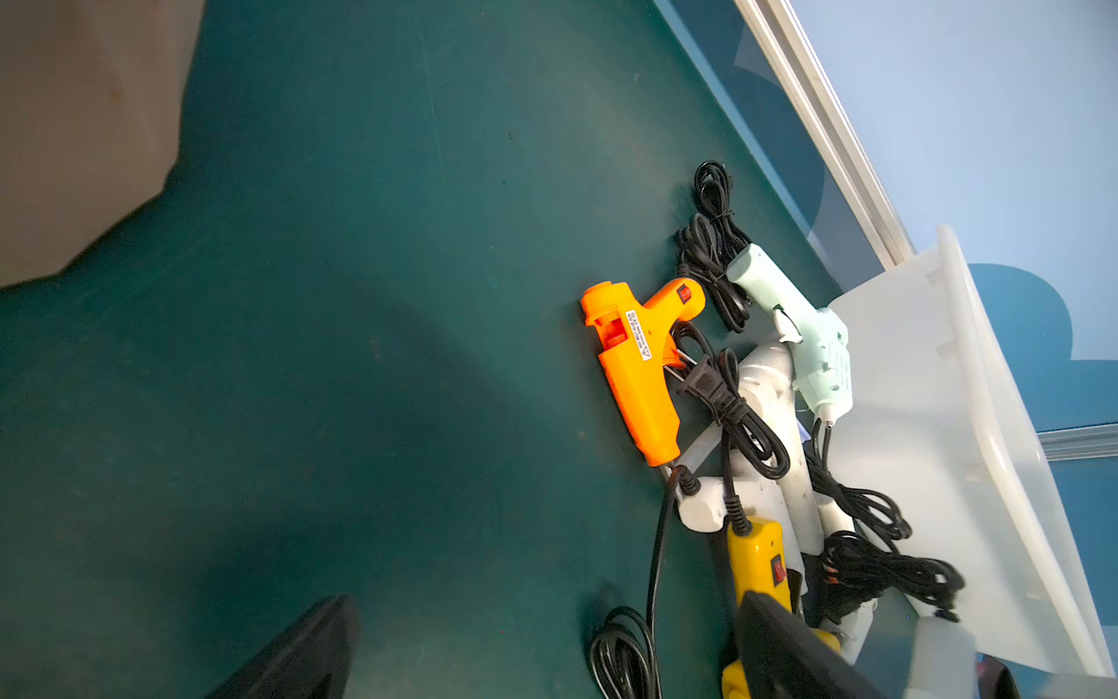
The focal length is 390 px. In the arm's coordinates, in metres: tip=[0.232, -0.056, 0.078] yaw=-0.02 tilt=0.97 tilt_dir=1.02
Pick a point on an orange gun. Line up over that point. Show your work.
Orange gun: pixel (634, 328)
Where the gripper would land: (449, 562)
Error right in the picture ≈ 0.084 m
Error up in the picture ≈ 0.101 m
Picture right, in the arm's axes = (cos(yaw), sin(yaw)) = (cos(-0.02), sin(-0.02)) = (1.000, -0.020)
Picture up, in the arm's axes = (-sin(yaw), cos(yaw)) = (0.020, 1.000)
Move = error right · picture right + error up · picture up = 0.084 · (1.000, -0.020) + 0.101 · (0.020, 1.000) = (0.086, 0.099) m
New position = tip + move = (0.232, -0.056) + (0.086, 0.099) = (0.318, 0.043) m
Distance to move = √(0.086² + 0.099²) = 0.131 m
Already lined up (within 0.02 m)? 0.131 ≥ 0.02, so no
